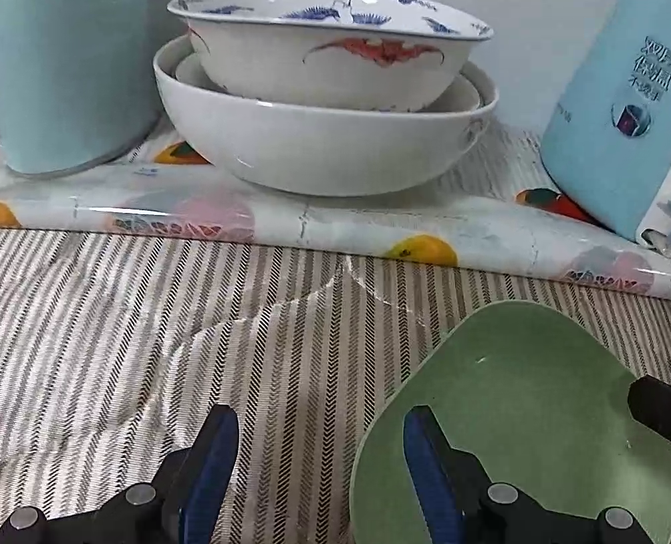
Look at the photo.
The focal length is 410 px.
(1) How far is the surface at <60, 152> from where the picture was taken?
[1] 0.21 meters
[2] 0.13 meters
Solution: 1
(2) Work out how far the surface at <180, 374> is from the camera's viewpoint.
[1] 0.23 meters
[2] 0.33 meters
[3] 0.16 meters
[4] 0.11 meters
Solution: 3
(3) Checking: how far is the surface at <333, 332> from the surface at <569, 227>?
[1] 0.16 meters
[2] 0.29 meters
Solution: 1
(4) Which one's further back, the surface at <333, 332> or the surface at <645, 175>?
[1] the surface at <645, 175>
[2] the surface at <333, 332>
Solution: 1
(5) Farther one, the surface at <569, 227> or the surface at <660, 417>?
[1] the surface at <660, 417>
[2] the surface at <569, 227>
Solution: 2
